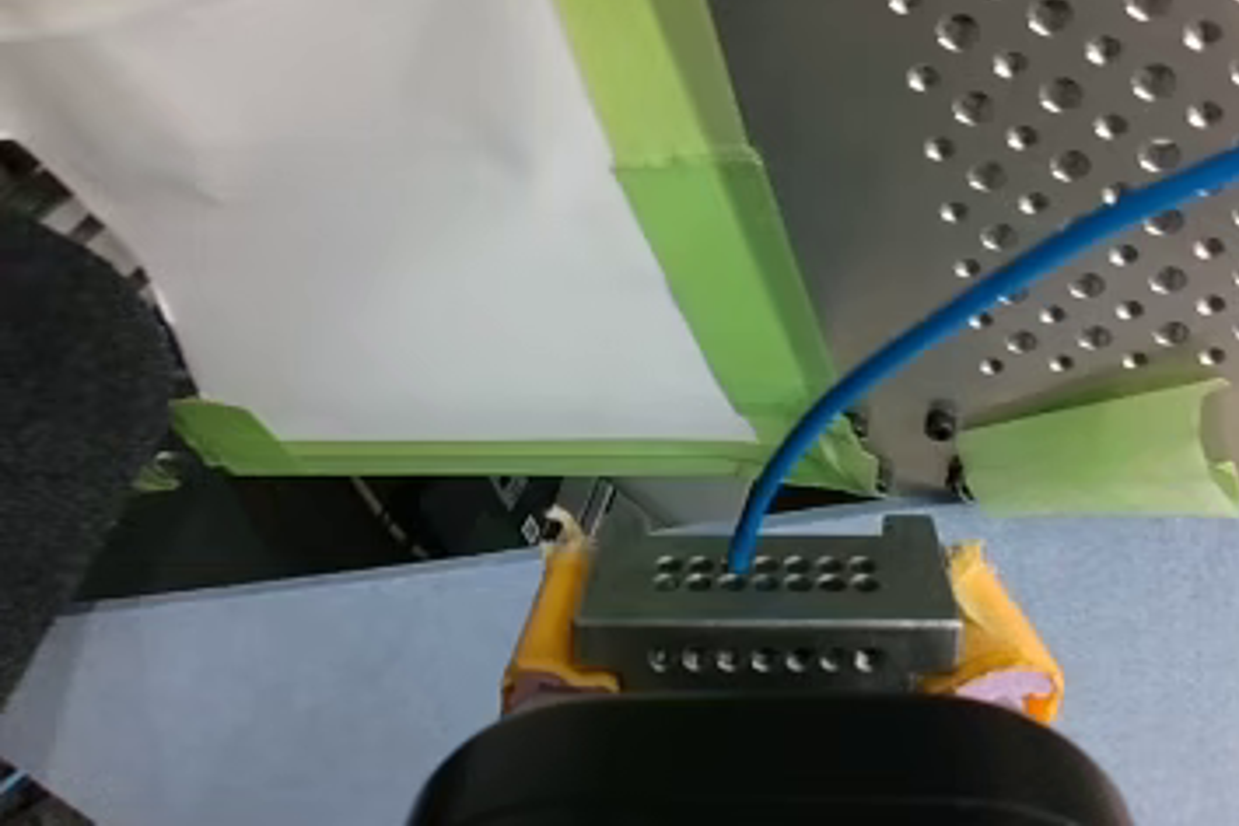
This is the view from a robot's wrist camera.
**If the green tape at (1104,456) were pushed directly away from the centre of the photo, which way would it move in the image, right or left?**
right

**Assuming grippers parked at each side edge of the image and the closer one picks things up, will the right gripper pick up the green tape?**
yes

